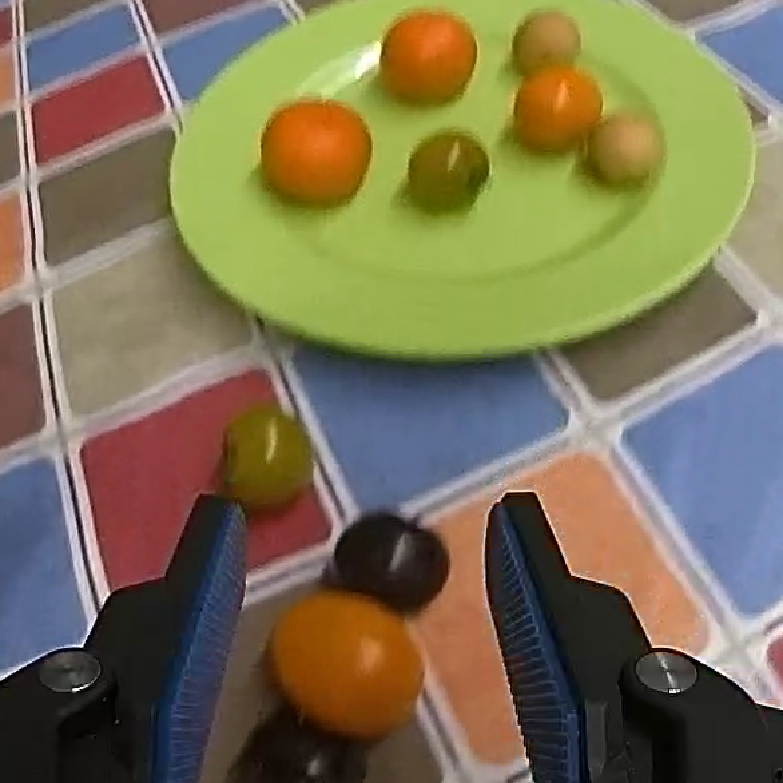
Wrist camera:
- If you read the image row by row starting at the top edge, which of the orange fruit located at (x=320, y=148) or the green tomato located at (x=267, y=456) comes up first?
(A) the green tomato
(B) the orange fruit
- B
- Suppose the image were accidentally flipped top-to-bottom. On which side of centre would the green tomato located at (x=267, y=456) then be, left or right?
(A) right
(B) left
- B
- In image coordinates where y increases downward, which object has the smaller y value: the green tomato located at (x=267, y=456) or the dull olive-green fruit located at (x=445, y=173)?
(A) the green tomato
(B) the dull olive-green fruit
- B
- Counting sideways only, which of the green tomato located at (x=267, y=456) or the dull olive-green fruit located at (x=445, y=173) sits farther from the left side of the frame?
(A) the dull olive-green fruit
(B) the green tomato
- A
